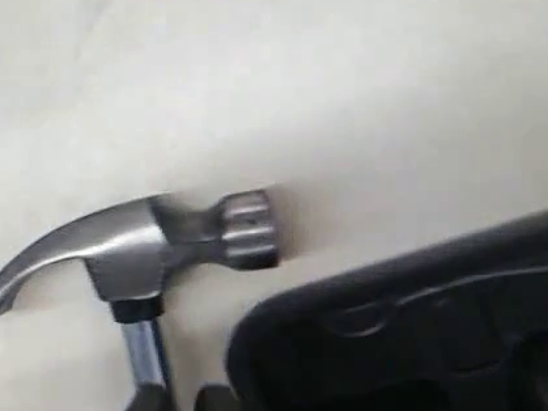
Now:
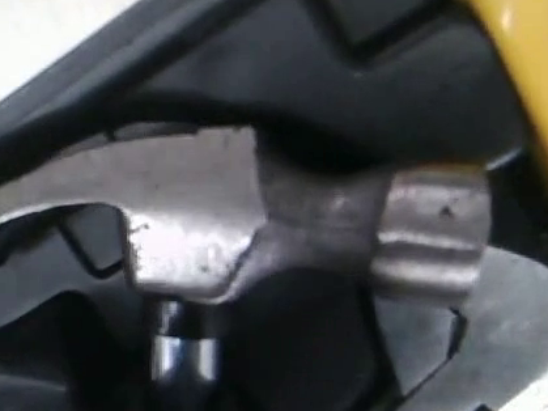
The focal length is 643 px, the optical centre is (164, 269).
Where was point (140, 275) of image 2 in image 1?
moved
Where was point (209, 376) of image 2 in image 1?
moved
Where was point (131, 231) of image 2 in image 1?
moved
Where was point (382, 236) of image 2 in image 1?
moved
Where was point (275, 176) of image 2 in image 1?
moved
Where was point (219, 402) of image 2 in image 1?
on the gripper
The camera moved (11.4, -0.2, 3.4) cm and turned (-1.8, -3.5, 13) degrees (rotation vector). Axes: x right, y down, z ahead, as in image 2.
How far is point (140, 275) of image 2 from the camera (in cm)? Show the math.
Same point in image 1: it moved, so can't triangulate
Depth ≈ 9.8 cm
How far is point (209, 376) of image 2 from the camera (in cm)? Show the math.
Same point in image 1: it moved, so can't triangulate
Depth ≈ 10.5 cm
